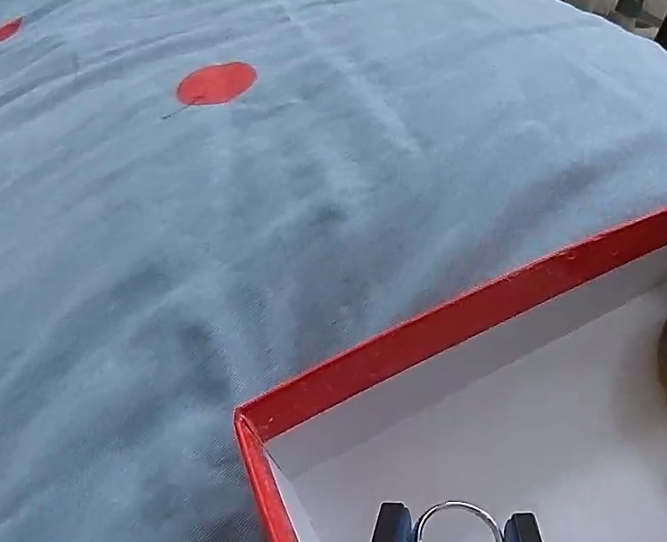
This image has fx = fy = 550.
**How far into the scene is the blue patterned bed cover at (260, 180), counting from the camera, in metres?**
0.213m

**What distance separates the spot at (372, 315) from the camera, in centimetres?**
16.1cm

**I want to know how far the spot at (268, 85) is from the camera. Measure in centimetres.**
27.3cm

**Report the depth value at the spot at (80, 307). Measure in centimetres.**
17.9cm

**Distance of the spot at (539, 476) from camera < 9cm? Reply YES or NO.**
NO

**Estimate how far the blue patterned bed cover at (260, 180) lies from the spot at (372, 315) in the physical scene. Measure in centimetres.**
8.2cm

